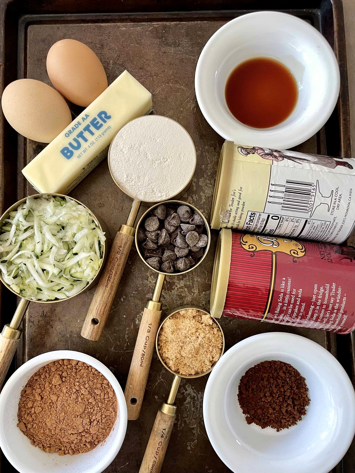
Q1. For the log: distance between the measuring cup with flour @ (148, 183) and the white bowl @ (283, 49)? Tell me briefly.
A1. About 161mm, straight-line.

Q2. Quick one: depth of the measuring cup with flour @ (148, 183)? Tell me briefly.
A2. Approximately 325mm.

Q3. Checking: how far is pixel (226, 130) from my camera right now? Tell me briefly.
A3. Estimated at 326mm.

